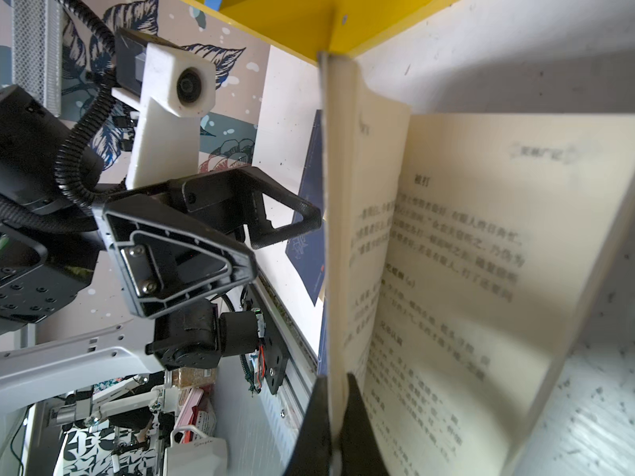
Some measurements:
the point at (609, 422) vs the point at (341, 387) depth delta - 2.8 centimetres
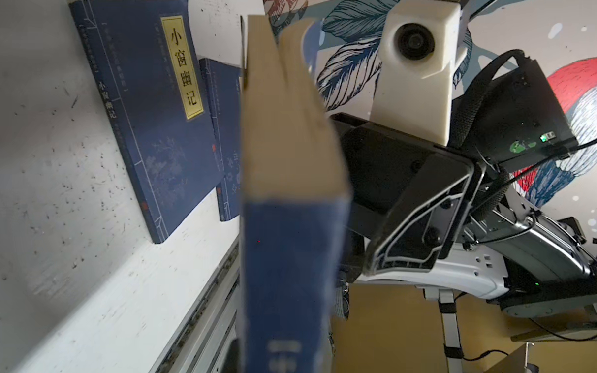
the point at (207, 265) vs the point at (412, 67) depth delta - 17.4 centimetres
